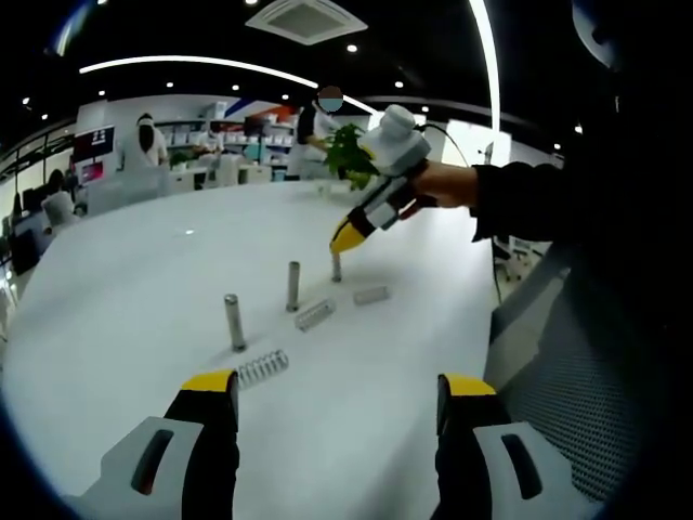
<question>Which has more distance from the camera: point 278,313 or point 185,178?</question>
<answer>point 185,178</answer>
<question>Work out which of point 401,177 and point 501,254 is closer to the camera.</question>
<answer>point 401,177</answer>
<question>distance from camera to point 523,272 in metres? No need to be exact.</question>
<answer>2.8</answer>
